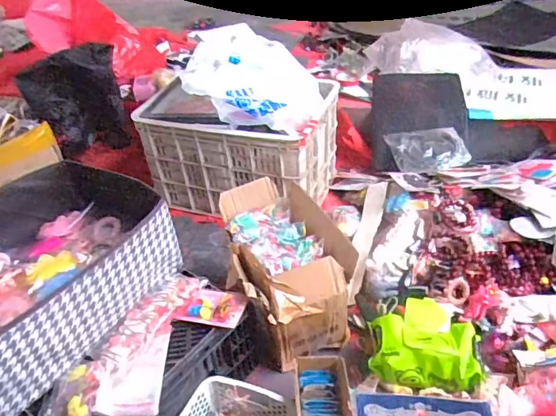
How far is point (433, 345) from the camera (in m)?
0.89
